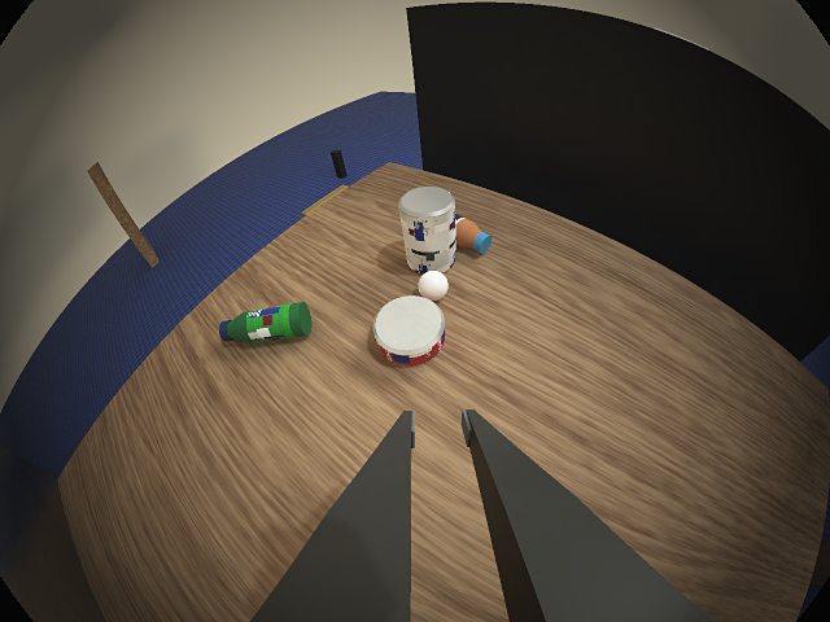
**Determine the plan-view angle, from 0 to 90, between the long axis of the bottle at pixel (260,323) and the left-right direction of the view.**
6 degrees

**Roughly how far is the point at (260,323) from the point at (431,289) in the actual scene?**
228 mm

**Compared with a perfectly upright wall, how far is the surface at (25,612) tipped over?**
0 degrees

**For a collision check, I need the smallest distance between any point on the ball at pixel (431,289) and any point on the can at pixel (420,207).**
15 mm

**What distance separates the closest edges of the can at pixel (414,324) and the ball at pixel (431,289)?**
11 mm

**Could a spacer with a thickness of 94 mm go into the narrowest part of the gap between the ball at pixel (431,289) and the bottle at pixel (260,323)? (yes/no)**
yes

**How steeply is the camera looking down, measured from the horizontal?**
52 degrees

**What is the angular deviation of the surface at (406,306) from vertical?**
90 degrees

